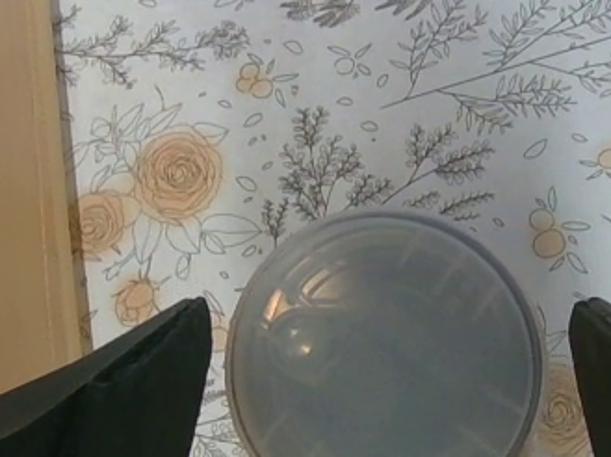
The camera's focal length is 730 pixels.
further back: the point at (374, 179) or the point at (0, 316): The point at (374, 179)
sensor-to-point at (36, 132) distance: 30.3 cm
farther of the point at (494, 99) and the point at (247, 431): The point at (494, 99)
the point at (275, 238) camera distance: 30.4 cm
the point at (104, 15) camera range: 33.8 cm
